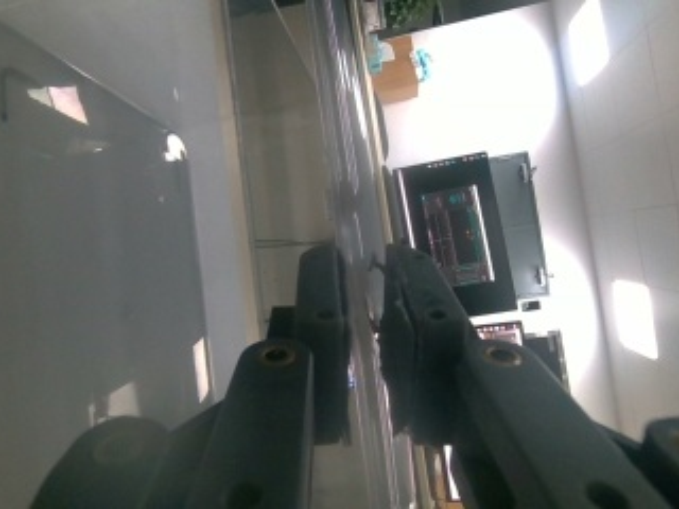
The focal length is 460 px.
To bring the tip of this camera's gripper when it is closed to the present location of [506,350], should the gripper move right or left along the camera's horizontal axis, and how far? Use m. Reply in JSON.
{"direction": "right", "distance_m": 0.022}

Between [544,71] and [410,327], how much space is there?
4440 mm

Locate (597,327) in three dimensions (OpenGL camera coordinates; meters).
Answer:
(2.157, -0.614, -3.929)

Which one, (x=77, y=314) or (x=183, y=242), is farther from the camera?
(x=183, y=242)

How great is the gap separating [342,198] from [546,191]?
4.216 m

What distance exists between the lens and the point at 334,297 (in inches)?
3.33

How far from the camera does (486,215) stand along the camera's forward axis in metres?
1.718

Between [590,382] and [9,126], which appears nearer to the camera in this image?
[9,126]

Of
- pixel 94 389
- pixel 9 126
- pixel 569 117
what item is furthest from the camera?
pixel 569 117

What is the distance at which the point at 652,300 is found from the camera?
330.0 cm

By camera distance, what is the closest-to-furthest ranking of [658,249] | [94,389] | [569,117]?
[94,389] → [658,249] → [569,117]

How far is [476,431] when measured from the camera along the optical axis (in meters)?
0.068

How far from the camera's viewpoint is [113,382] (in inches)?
7.87

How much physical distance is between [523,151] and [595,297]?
136.5 cm

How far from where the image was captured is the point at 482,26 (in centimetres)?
388.5

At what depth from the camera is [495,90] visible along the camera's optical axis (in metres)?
3.898

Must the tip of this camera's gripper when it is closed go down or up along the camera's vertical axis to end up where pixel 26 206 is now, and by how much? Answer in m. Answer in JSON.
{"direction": "up", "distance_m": 0.024}

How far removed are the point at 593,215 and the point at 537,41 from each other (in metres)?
1.517

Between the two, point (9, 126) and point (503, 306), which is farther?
point (503, 306)

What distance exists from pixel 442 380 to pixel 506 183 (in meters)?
4.091

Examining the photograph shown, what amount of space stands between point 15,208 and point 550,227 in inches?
165.53

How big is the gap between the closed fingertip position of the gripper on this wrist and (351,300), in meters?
0.021

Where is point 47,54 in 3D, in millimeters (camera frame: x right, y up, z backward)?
(-124, 86, -190)

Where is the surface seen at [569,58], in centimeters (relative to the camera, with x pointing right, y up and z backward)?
(187.9, 160.5, -381.6)

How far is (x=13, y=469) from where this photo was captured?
0.145 metres

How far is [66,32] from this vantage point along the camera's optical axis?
0.671 feet

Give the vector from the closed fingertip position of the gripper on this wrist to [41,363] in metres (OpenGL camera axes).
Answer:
(-0.113, -0.034, -0.051)
